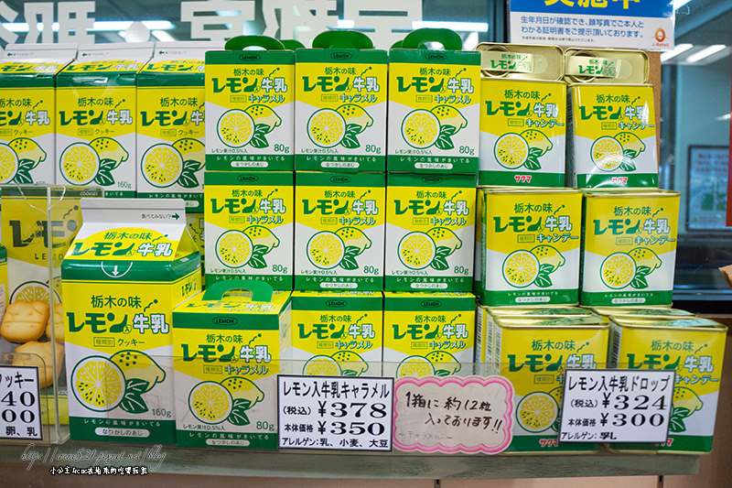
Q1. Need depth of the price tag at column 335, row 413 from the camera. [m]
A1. 0.482

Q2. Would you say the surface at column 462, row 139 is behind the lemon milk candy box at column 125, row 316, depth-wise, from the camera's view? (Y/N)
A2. Y

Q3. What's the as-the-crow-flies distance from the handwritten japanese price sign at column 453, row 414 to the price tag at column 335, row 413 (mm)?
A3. 88

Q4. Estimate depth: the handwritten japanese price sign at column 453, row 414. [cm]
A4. 48.7

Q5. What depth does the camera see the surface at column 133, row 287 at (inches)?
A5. 20.5

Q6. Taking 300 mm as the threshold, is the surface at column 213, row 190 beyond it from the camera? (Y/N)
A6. Y

